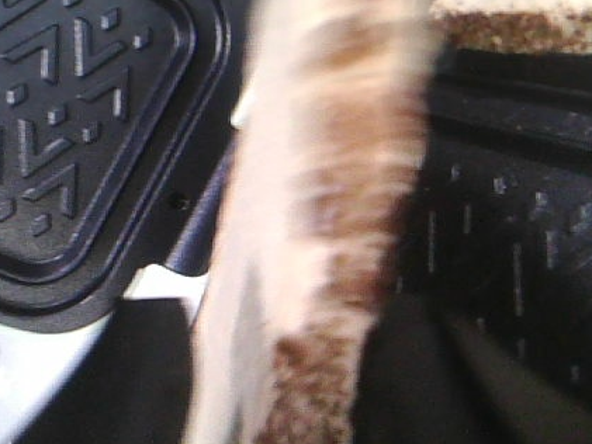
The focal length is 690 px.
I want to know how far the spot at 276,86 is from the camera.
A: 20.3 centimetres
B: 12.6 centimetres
B

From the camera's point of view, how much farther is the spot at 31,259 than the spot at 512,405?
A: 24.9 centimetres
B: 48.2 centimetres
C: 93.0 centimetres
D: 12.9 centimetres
D

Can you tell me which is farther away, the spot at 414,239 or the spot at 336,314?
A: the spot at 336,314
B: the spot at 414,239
B

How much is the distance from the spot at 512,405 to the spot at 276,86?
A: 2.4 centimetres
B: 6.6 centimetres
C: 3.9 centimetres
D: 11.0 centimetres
B

